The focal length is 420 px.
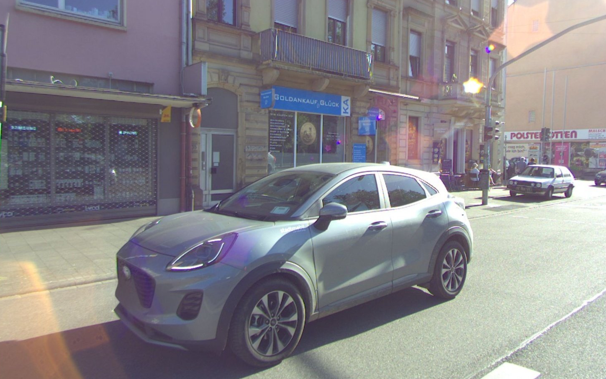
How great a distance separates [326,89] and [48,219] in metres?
9.41

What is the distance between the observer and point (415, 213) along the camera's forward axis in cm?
446

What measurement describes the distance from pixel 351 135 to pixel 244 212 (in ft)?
40.0

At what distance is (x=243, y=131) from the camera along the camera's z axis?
12.5m

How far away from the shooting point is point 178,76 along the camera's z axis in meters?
10.9

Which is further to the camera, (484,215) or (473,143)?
(473,143)

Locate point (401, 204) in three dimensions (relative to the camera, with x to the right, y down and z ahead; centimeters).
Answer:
(102, 15, 435)

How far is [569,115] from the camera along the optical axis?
4497 centimetres

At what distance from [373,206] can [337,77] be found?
1091 centimetres

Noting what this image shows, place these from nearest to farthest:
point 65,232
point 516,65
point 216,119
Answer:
point 65,232
point 216,119
point 516,65

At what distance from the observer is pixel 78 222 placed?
30.9 feet

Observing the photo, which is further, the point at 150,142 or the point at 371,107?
the point at 371,107

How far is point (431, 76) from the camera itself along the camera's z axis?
742 inches

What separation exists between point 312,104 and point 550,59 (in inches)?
1709

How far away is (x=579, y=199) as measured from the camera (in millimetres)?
17650

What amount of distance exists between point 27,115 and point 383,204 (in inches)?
331

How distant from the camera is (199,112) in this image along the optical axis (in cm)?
1008

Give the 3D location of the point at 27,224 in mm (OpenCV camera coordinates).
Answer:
(-5984, 723, 8919)

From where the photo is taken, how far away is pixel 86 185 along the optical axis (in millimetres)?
9769

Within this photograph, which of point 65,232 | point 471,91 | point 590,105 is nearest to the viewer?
point 65,232

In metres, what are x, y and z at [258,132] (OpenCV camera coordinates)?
(-1.40, -1.71, 12.81)

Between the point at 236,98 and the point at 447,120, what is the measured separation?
1064 cm

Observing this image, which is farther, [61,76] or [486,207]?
[486,207]
